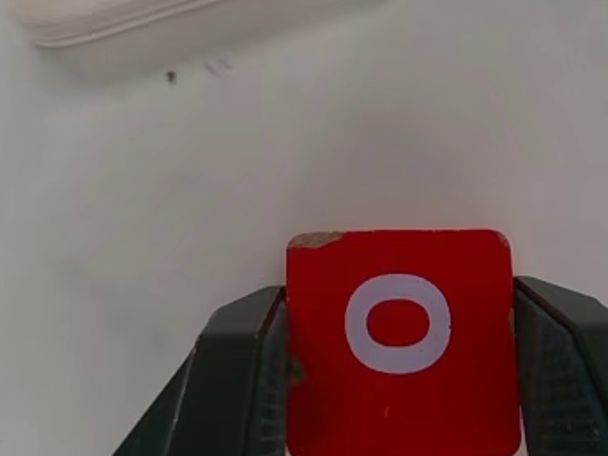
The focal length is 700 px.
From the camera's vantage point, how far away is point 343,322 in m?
0.10

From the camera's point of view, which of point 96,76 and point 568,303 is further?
point 96,76

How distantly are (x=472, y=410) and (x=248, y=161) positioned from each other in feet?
0.17

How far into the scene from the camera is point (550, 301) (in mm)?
84

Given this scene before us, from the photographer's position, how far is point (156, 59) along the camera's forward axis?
118mm

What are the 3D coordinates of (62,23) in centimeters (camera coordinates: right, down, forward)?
(-3.7, -3.1, 11.1)

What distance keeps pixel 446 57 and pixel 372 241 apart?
0.04 metres

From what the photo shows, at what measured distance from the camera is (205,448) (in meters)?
0.07

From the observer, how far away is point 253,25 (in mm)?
117

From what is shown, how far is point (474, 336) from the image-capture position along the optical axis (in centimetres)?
9.4

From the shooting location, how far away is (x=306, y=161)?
0.11 m

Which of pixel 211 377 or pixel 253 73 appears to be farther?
pixel 253 73

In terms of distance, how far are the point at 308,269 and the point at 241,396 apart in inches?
1.26

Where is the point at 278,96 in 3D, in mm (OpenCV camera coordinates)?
(-4, -21, 115)

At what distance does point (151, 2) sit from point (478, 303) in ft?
0.22

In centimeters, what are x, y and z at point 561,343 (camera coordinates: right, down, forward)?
(2.9, 1.3, 7.5)

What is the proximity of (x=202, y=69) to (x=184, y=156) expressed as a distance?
0.01m

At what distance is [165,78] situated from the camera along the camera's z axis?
4.61 inches

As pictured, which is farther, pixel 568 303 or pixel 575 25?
pixel 575 25

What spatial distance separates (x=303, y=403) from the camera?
0.10 metres

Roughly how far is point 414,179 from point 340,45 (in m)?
0.03
